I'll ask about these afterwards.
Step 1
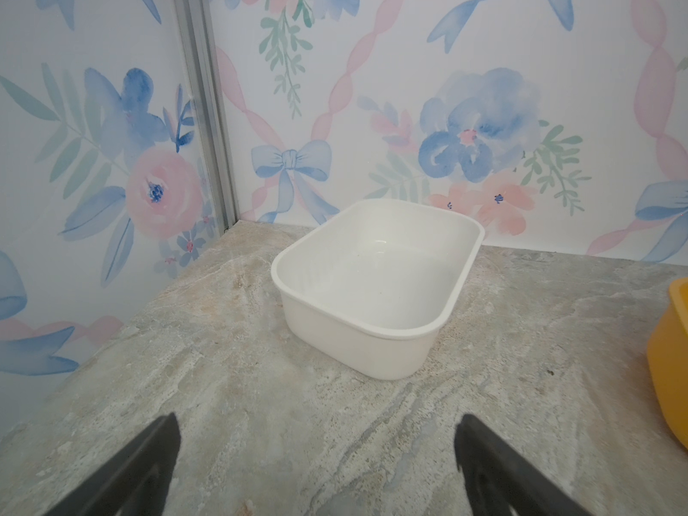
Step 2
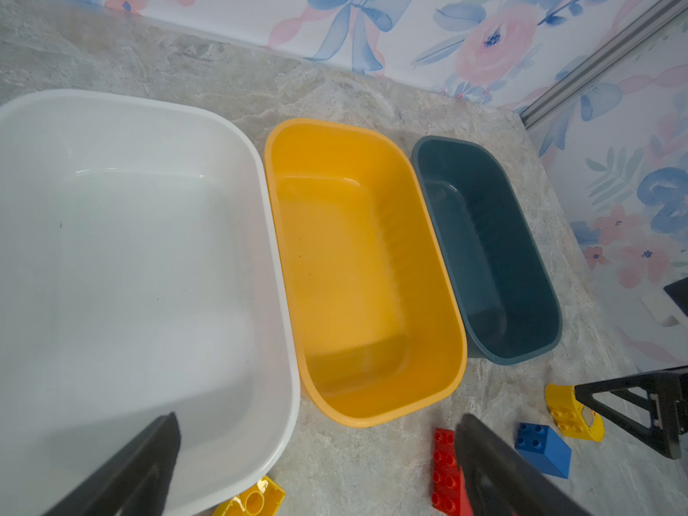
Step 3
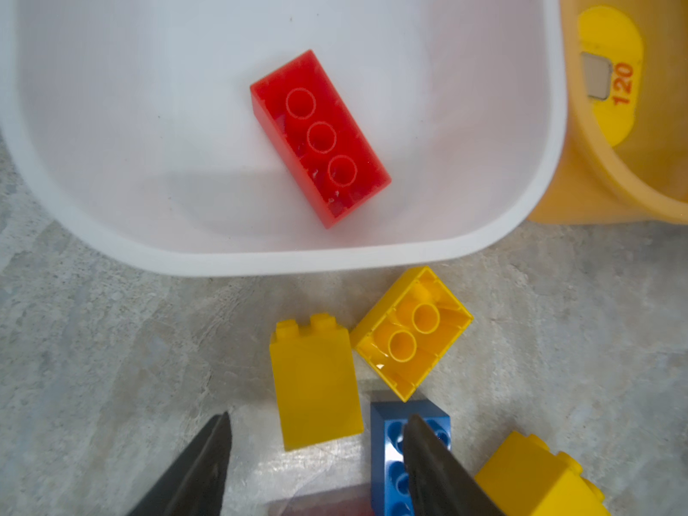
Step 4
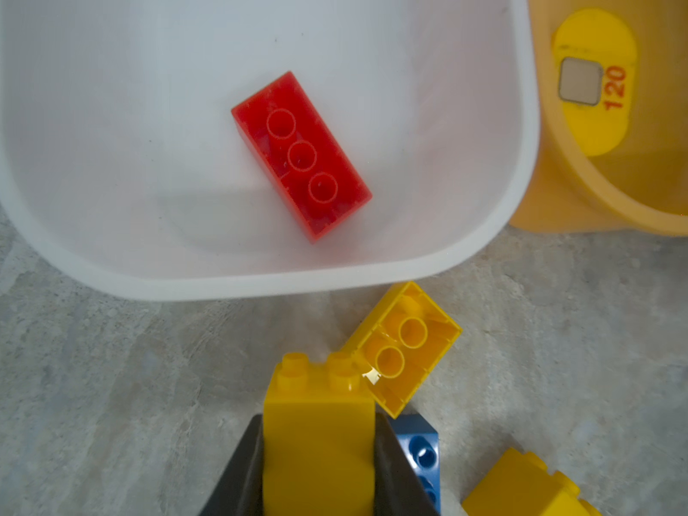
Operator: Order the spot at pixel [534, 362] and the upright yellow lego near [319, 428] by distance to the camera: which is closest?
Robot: That's the upright yellow lego near [319, 428].
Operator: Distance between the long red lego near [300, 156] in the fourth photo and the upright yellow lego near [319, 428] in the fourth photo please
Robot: The distance is about 4.0in.
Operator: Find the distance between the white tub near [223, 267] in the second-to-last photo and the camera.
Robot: Its depth is about 2.9in.
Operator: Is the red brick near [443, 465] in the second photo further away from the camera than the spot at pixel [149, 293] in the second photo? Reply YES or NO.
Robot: YES.
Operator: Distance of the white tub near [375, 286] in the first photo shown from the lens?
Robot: Roughly 14.3in.
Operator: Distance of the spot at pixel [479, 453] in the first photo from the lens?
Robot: Roughly 3.3in.
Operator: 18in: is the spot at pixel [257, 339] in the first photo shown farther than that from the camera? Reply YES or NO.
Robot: NO.
